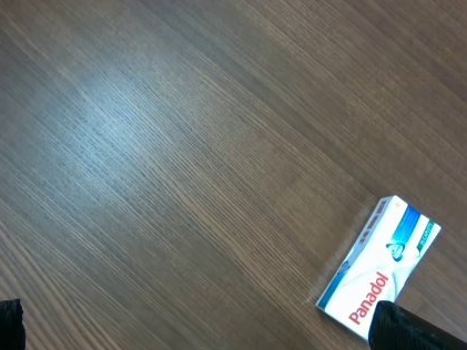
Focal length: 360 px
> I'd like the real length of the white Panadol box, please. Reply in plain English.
Measured along its longest side, the white Panadol box is about 119 mm.
